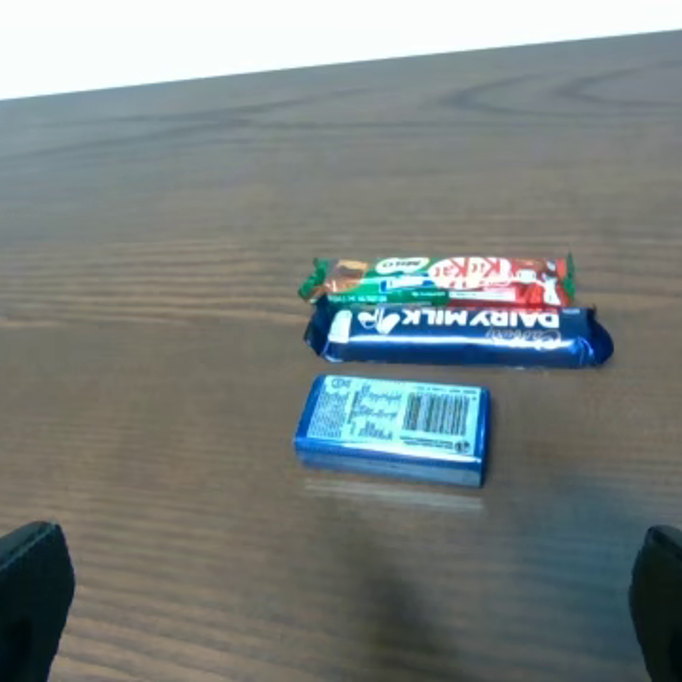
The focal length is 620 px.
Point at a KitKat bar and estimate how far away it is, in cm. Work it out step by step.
Position in the image: (468, 281)
Edges: (305, 282), (573, 282)
Size in the image = 573 - 305 = 268 px
Real size ~ 13.7 cm
Distance = focal length * real size / size in the image = 620 * 13.7 / 268 = 31.7 cm
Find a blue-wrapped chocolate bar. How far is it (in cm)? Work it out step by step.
Position in the image: (410, 334)
Edges: (307, 330), (610, 339)
Size in the image = sqrt((610 - 307)**2 + (339 - 330)**2) = 303 px
Real size ~ 14.1 cm
Distance = focal length * real size / size in the image = 620 * 14.1 / 303 = 28.9 cm
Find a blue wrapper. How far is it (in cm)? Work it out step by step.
Position in the image: (385, 427)
Edges: (300, 419), (485, 438)
Size in the image = sqrt((485 - 300)**2 + (438 - 419)**2) = 186 px
Real size ~ 7.6 cm
Distance = focal length * real size / size in the image = 620 * 7.6 / 186 = 25.3 cm
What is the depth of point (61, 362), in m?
0.341
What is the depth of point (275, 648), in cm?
21.9
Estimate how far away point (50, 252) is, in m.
0.424
